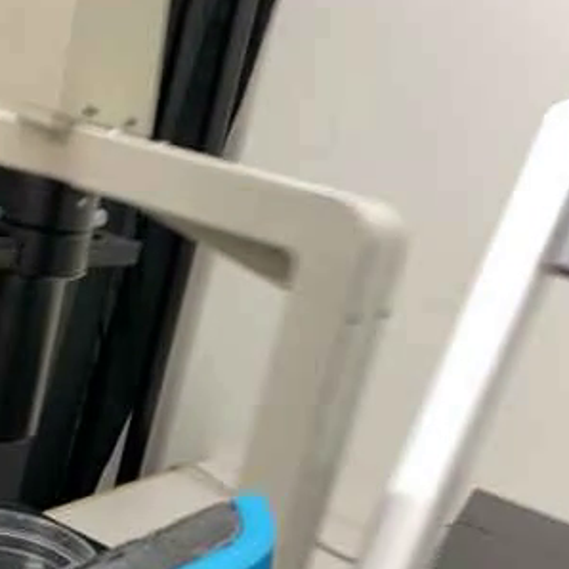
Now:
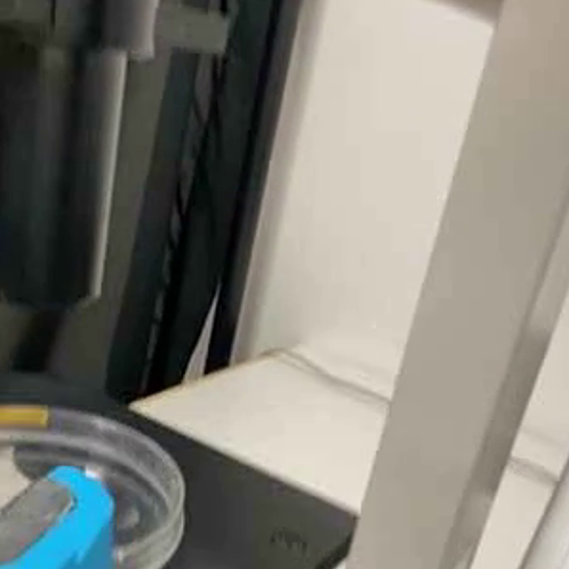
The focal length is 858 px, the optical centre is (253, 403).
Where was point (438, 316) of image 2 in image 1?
[255, 470]
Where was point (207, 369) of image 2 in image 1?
[118, 480]
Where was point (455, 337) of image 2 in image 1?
[265, 484]
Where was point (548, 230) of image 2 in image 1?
[316, 424]
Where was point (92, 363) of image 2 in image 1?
[12, 472]
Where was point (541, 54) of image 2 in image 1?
[309, 326]
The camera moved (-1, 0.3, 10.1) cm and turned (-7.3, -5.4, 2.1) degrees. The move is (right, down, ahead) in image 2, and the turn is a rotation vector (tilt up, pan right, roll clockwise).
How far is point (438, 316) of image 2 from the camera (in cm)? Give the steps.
In image 1: (255, 470)
Lens distortion: small
With the camera's turn undone = (255, 470) rotated by (7.3, 5.4, -2.1) degrees = (337, 359)
Shift in x = 337 - 438 = -101 px
Pixels from centre = 337 - 253 = 84 px
Depth = (focal length * move right - pixels from centre * move ahead) / shift = (858 * (-1) - 84 * 10.1) / (-101) = (-858 - 848.4) / (-101) = -1706.4 / (-101) = 16.9 cm
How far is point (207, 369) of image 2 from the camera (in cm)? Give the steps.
In image 1: (118, 480)
Lens distortion: small
With the camera's turn undone = (118, 480) rotated by (7.3, 5.4, -2.1) degrees = (201, 374)
Shift in x = 201 - 207 = -6 px, too small to triangulate
Estimated depth ≈ 103.5 cm
